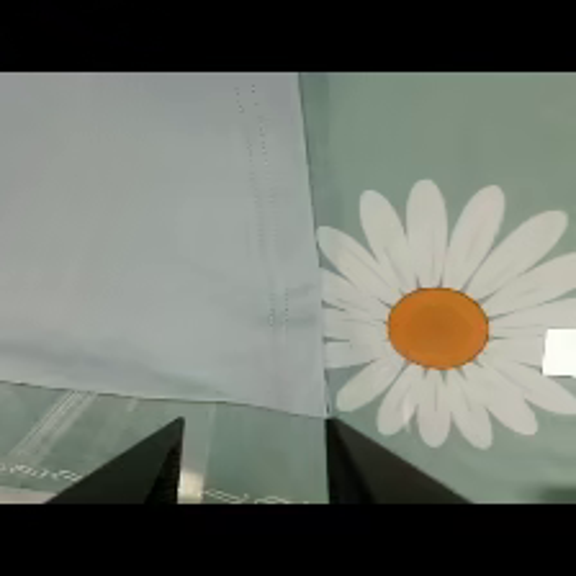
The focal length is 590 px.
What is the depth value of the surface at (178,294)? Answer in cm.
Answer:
26.8 centimetres.
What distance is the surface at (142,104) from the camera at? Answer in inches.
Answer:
8.8 inches.
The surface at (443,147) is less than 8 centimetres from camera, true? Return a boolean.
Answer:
False
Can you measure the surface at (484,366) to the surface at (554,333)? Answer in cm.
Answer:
2.9 centimetres.
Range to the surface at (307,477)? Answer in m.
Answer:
0.304 metres.
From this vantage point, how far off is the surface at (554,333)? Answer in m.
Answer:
0.217 metres.
